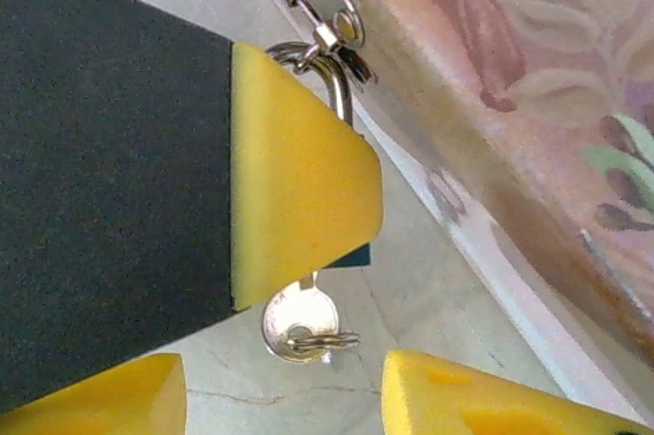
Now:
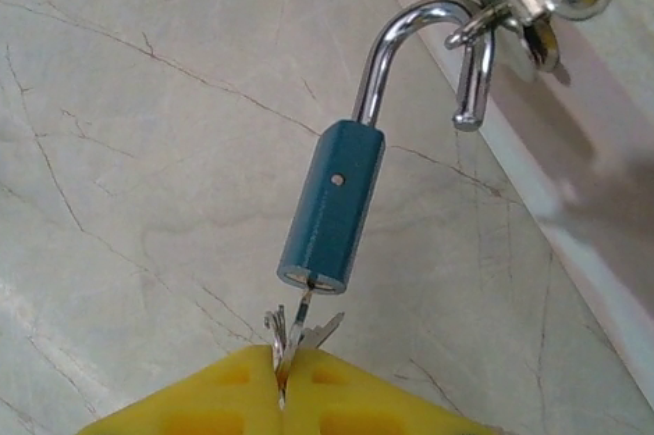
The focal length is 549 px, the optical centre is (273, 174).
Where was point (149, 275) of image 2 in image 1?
out of view
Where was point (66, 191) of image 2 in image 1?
out of view
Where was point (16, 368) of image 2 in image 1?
out of view
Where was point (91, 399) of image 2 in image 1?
out of view
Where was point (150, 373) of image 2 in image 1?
out of view
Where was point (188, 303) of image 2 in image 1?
out of view
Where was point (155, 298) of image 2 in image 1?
out of view
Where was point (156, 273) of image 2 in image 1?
out of view
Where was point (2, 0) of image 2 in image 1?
out of view
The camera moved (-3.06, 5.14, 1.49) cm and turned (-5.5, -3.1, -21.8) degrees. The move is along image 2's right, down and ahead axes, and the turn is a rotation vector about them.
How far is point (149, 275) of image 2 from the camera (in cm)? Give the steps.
In image 1: out of view, so can't triangulate
Depth ≈ 14.0 cm
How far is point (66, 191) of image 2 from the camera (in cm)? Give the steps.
In image 1: out of view, so can't triangulate
Depth ≈ 14.8 cm
